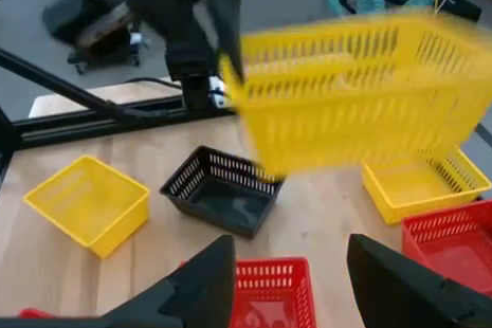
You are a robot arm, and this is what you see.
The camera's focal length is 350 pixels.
camera range to the black basket located at (220, 188) ... 0.551m.
the black basket located at (220, 188) L/R ... Left.
